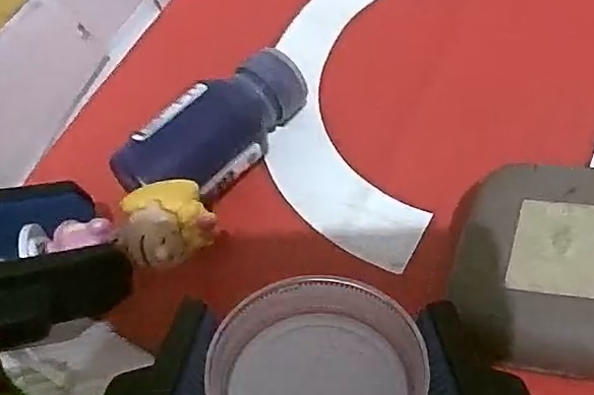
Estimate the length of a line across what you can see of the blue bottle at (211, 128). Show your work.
Actual span ~ 2.7 cm
Opposite edges: (183, 94), (246, 172)
Apparent span = sqrt((246 - 183)**2 + (172 - 94)**2) = 100 px
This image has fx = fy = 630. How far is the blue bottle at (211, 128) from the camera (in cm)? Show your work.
Distance from the camera = focal length * actual span / apparent span = 630 * 2.7 / 100 = 17.0 cm
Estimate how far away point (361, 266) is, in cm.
15.5
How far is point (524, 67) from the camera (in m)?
0.176
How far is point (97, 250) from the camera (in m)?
0.136
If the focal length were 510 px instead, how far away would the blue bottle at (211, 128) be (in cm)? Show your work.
Distance from the camera = focal length * actual span / apparent span = 510 * 2.7 / 100 = 13.8 cm
